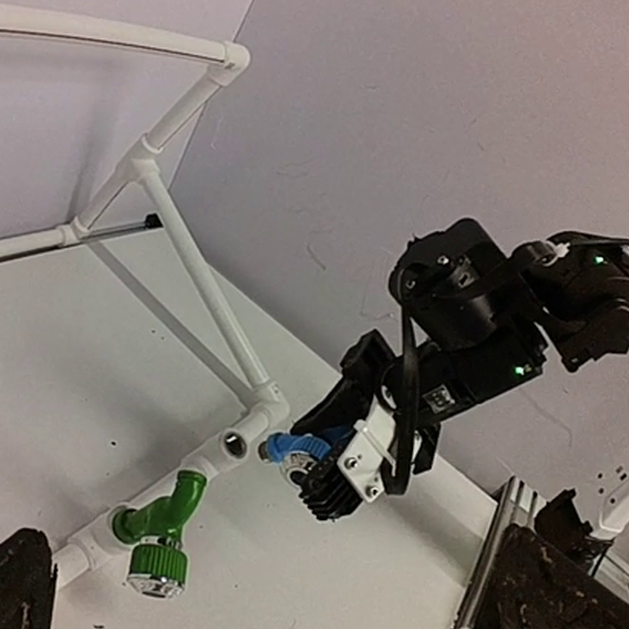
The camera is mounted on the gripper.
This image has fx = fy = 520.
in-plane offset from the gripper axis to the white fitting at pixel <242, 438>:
3.7 cm left; 25.3 cm down.
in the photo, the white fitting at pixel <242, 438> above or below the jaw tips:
Above.
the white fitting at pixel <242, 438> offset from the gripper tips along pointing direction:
32.8 cm.
